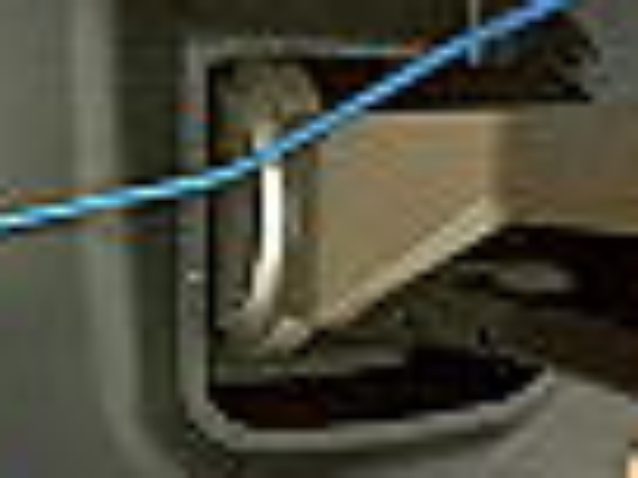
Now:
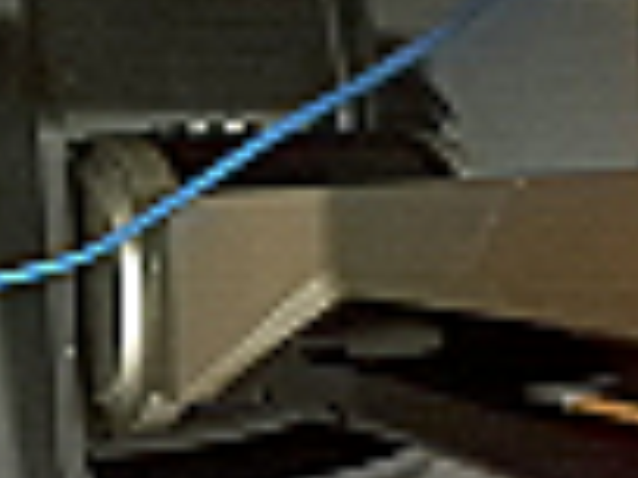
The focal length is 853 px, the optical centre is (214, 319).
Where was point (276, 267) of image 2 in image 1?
[437, 189]
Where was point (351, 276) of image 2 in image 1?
[520, 200]
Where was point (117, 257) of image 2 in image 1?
[259, 176]
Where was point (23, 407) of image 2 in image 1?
[148, 325]
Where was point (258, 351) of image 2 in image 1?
[405, 276]
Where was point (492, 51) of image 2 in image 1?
out of view
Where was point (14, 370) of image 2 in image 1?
[141, 287]
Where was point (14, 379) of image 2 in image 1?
[141, 296]
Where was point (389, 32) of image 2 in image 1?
out of view
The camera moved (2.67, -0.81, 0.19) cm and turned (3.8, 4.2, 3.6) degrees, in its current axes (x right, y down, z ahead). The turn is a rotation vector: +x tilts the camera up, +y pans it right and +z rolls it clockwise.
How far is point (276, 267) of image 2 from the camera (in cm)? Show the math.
Same point in image 1: (437, 189)
Lens distortion: small
With the camera's turn undone = (437, 189) rotated by (-3.8, -4.2, -3.6) degrees = (363, 237)
Parallax in x = 363 - 276 = 87 px
Pixels from centre = 363 - 214 = 149 px
Depth = (focal length × move right - pixels from centre × move ahead) / parallax = (853 × 2.67 - 149 × 0.19) / 87 = (2277.51 - 28.31) / 87 = 2249.2 / 87 = 25.9 cm
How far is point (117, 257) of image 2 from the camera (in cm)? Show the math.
Same point in image 1: (259, 176)
Lens distortion: small
With the camera's turn undone = (259, 176) rotated by (-3.8, -4.2, -3.6) degrees = (189, 233)
Parallax in x = 189 - 117 = 72 px
Pixels from centre = 189 - 214 = -25 px
Depth = (focal length × move right - pixels from centre × move ahead) / parallax = (853 × 2.67 - (-25) × 0.19) / 72 = (2277.51 - (-4.75)) / 72 = 2282.26 / 72 = 31.7 cm
